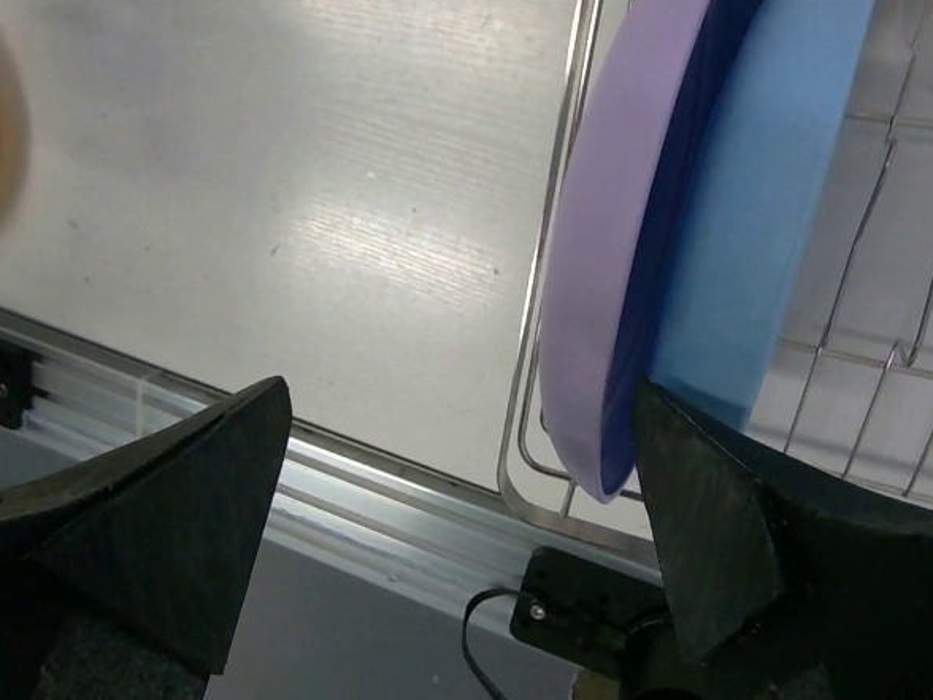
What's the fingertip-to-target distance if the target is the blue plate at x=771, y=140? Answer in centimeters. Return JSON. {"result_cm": 9.0}
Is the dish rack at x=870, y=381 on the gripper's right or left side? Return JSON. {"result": "right"}
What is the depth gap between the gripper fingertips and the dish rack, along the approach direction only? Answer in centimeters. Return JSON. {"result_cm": 9.9}
